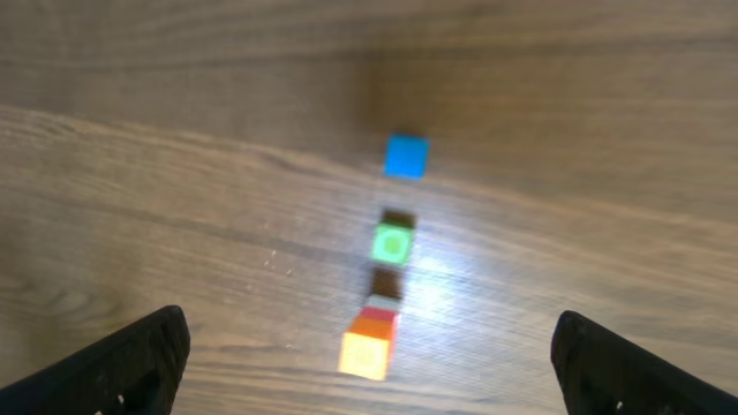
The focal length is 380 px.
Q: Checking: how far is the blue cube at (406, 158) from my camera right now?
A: Around 25.9 centimetres.
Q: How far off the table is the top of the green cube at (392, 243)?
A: It reaches 2.9 centimetres.
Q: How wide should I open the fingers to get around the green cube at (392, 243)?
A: My estimate is 2.7 centimetres.
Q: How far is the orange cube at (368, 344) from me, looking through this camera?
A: The camera is 22.5 centimetres from the orange cube at (368, 344).
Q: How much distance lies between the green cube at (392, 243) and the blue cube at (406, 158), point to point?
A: roughly 6.0 centimetres
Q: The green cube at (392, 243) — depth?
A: It's roughly 26.4 centimetres from the lens.
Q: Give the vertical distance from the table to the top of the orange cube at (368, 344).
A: It reaches 7.5 centimetres.
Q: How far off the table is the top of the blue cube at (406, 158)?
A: Its top is 2.5 centimetres up.
